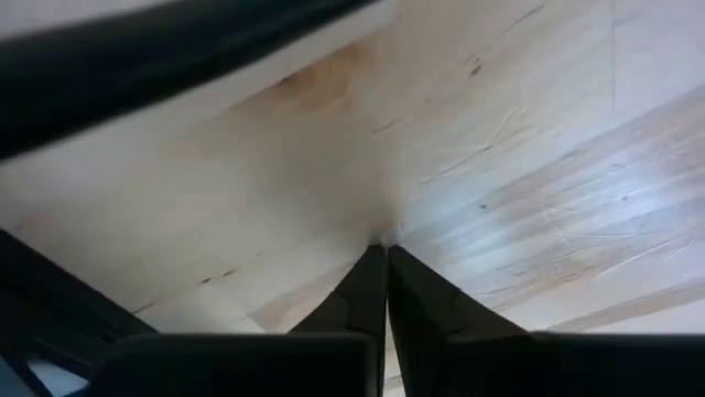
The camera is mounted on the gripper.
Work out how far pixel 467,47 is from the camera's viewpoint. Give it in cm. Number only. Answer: 7.8
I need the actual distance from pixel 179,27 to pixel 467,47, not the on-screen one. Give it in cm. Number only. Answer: 6.1
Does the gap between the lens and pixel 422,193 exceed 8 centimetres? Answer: yep
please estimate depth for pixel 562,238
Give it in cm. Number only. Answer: 12.1
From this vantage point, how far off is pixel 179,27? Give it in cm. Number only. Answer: 7.2
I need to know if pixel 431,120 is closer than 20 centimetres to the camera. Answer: yep
